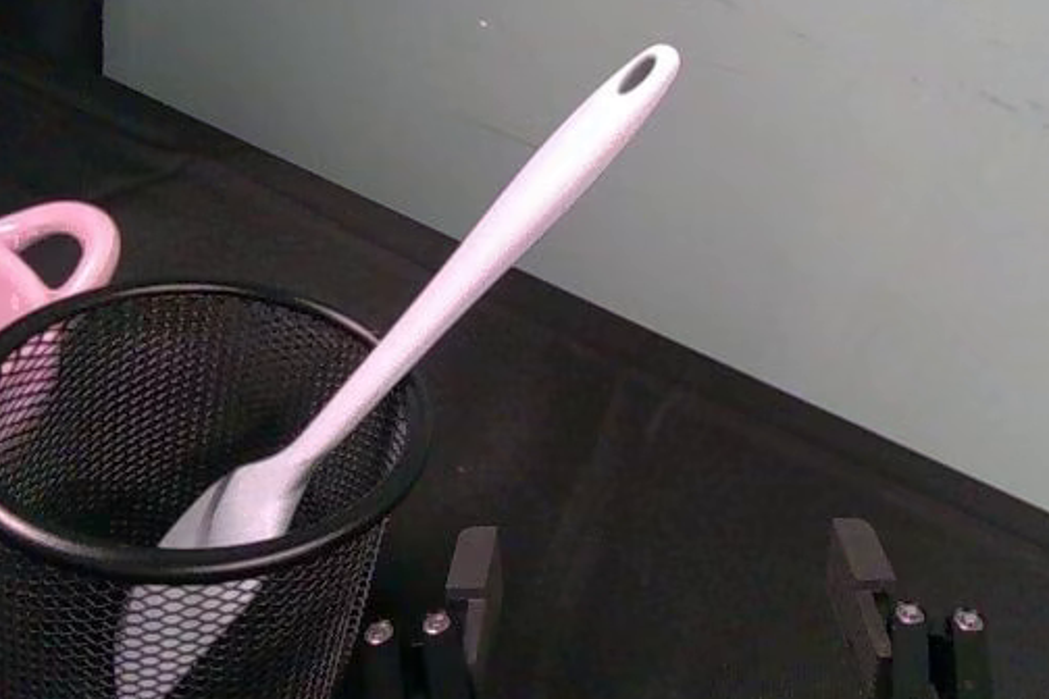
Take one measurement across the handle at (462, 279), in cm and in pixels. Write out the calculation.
True span: about 12.4 cm
Edge pixels: (297, 463), (671, 47)
Span in pixels = sqrt((671 - 297)^2 + (463 - 47)^2) = 559 px
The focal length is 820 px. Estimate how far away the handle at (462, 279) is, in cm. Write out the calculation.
Distance from the camera = focal length * true span / span in pixels = 820 * 12.4 / 559 = 18.2 cm
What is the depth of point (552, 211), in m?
0.17
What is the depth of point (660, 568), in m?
0.31
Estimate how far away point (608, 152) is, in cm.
17.6
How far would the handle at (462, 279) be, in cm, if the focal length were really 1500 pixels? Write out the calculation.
Distance from the camera = focal length * true span / span in pixels = 1500 * 12.4 / 559 = 33.3 cm
